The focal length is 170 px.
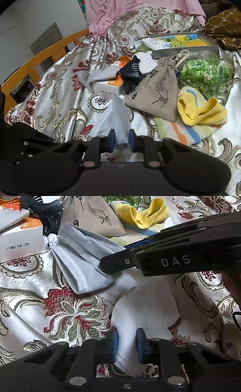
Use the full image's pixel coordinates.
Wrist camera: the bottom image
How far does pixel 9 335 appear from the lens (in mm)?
128

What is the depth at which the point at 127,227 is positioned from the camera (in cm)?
25.9

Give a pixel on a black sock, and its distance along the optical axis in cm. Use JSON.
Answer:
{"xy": [40, 205], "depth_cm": 20.3}

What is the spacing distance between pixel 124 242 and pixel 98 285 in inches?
3.88

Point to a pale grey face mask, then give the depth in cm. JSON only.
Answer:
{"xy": [80, 253], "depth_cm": 17.8}

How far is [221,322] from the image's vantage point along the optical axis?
0.19 meters

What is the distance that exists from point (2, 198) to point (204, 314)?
458 mm

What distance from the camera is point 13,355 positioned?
12.0 centimetres

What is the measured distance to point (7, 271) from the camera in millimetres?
164

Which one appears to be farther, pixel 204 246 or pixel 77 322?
pixel 77 322

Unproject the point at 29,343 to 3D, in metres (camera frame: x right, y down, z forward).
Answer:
(-0.082, 0.044, 0.129)

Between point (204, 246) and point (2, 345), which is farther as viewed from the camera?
point (2, 345)

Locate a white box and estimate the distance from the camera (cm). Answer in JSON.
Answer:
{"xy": [15, 245], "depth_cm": 18.4}

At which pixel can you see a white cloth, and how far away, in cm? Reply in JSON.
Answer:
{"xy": [143, 303], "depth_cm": 16.6}

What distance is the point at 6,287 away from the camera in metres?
0.15

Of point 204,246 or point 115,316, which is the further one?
point 115,316

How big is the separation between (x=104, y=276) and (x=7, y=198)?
1.101 ft

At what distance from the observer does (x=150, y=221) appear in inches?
9.81

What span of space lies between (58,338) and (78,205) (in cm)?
17.9

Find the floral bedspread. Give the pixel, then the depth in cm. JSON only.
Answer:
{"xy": [13, 307], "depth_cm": 14.6}

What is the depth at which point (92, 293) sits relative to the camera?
0.599 ft

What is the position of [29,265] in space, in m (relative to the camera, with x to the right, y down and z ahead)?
(-0.112, -0.034, 0.184)
